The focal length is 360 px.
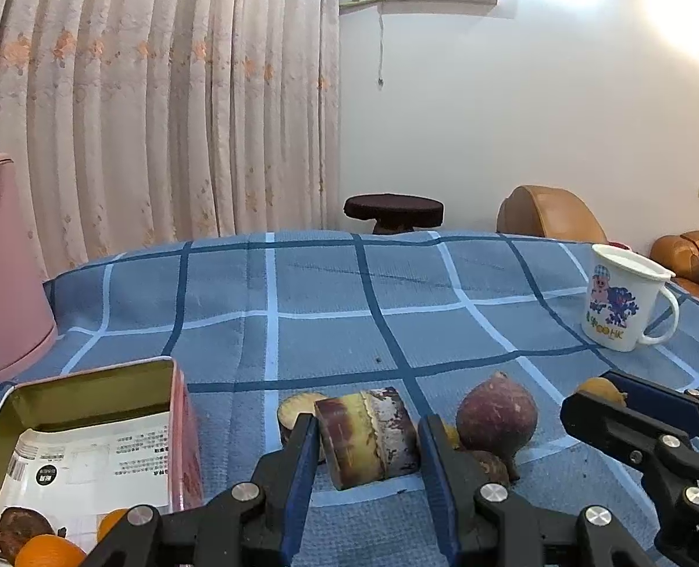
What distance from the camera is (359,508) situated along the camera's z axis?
157 mm

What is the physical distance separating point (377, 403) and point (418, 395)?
0.478 ft

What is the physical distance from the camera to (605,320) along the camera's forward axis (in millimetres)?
302

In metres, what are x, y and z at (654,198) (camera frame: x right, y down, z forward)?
(2.219, -0.737, 1.878)

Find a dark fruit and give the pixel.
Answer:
(21, 524)

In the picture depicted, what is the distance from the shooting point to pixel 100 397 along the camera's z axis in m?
0.20

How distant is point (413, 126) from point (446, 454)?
2.59 metres

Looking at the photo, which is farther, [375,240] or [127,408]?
[375,240]

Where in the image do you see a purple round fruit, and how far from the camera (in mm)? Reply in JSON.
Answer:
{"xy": [498, 423], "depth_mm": 164}

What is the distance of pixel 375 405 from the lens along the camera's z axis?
110mm

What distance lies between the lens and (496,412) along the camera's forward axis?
0.547 ft

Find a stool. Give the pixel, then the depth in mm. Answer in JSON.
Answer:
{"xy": [394, 211], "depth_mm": 2008}

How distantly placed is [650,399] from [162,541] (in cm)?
17.4

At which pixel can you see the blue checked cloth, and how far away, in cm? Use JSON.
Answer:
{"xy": [362, 304], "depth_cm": 37.1}

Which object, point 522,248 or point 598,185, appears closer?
point 522,248

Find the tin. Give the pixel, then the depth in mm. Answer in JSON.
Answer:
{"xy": [93, 376], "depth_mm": 189}

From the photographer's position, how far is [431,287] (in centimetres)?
40.0

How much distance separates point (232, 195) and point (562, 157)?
6.939ft

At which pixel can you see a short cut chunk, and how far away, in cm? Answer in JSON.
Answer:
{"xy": [367, 437], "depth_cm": 10.2}

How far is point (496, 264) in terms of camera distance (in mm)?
421

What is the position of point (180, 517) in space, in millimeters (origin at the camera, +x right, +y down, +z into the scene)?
(-41, 53, 64)

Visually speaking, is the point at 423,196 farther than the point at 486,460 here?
Yes

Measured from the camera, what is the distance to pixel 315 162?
2238 mm
